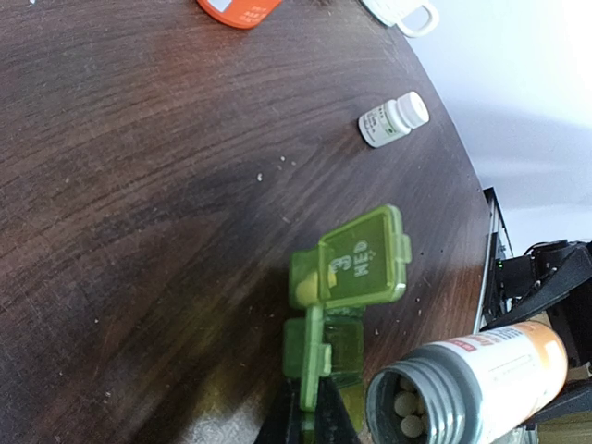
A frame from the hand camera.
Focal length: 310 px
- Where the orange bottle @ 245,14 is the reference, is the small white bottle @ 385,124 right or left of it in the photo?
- Right
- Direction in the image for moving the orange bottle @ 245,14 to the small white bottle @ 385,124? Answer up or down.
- Down
